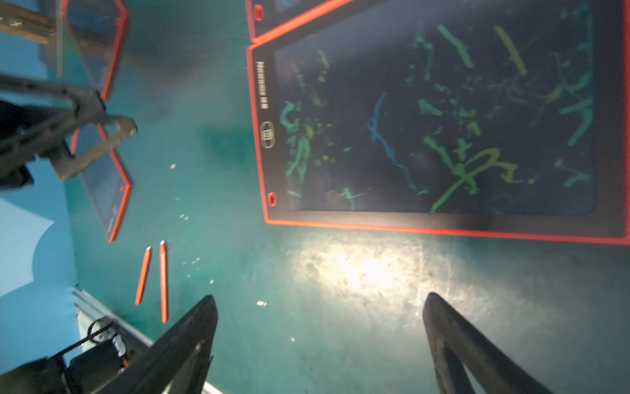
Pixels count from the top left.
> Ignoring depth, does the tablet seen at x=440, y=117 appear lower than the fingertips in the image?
no
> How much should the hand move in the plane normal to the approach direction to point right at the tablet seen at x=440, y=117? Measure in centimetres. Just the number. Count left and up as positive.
[-6.7, 6.4]
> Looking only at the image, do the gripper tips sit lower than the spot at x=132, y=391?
no
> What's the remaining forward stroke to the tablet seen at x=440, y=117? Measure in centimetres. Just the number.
7.0
